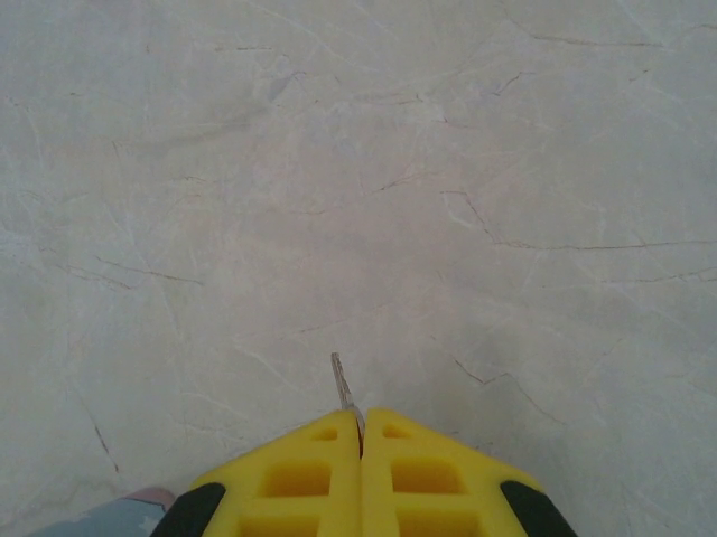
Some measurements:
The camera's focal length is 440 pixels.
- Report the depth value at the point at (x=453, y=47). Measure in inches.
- 5.7 in
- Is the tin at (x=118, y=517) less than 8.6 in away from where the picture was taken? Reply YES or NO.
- YES
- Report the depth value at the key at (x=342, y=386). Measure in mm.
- 131 mm
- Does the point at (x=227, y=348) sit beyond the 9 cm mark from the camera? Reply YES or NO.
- YES
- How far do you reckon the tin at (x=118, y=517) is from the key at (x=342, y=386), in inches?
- 3.2 in
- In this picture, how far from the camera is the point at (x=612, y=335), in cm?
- 11.7 cm
